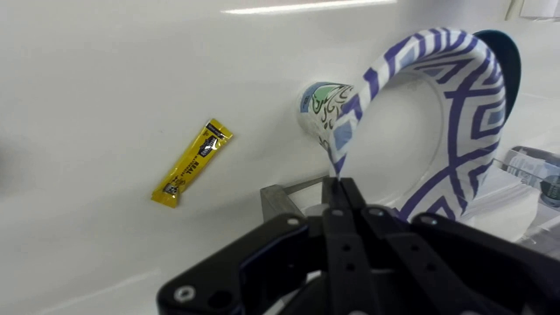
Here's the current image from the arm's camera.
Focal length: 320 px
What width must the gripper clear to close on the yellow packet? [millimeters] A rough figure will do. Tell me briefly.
Around 27 mm, I'd say.
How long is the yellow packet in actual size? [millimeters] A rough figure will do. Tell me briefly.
My estimate is 110 mm.
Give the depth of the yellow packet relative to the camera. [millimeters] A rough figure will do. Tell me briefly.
The depth is 347 mm.
